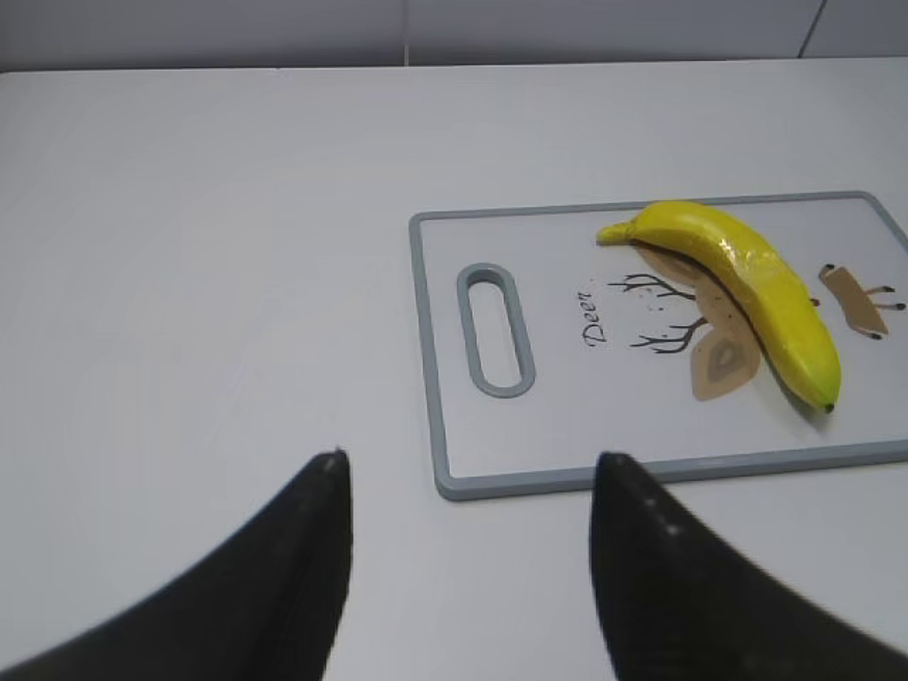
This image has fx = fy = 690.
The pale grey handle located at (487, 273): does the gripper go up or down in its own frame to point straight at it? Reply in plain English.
The gripper should go down.
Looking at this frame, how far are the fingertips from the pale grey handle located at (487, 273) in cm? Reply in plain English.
Distance is 37.1 cm.
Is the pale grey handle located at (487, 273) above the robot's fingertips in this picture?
Yes.
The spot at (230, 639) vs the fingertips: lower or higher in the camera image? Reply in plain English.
The spot at (230, 639) is lower in the camera image.
